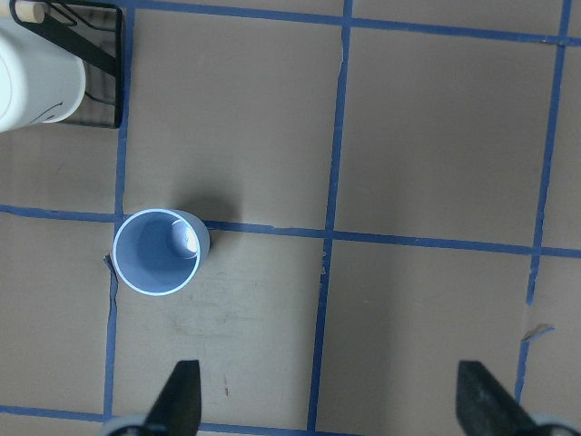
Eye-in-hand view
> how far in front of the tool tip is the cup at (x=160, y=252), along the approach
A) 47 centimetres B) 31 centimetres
B
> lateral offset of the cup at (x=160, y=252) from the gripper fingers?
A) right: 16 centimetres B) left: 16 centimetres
B
